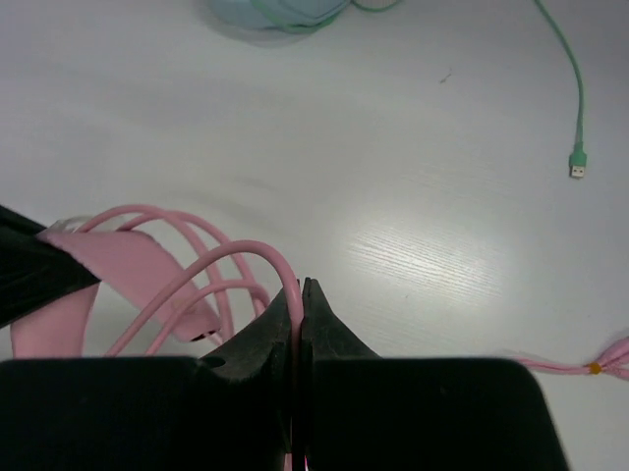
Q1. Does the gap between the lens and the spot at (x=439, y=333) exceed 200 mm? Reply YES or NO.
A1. YES

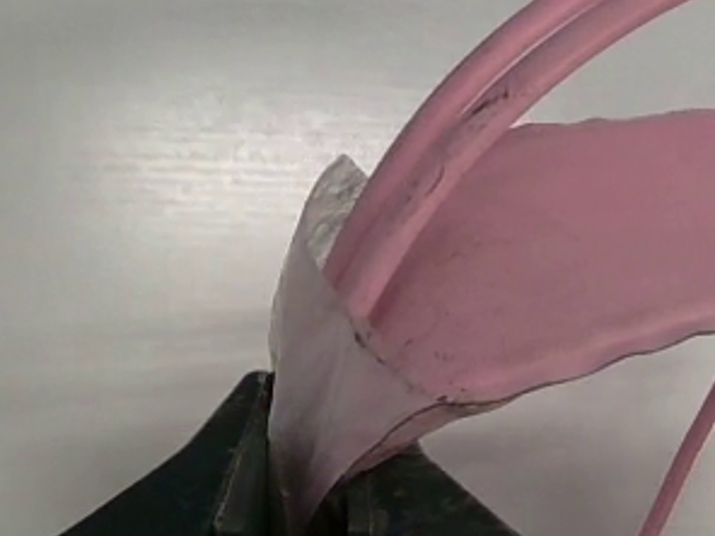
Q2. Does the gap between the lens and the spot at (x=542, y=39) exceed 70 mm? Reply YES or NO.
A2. YES

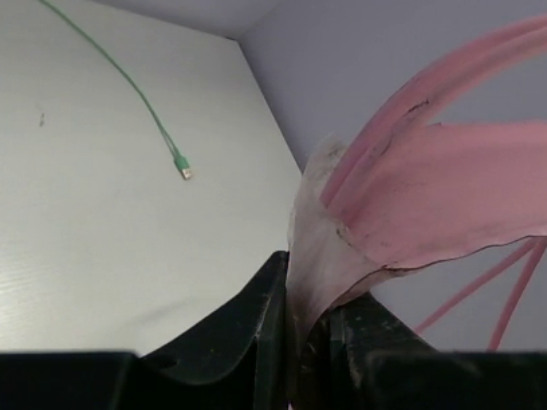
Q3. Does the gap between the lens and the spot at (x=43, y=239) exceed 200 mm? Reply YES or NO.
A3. YES

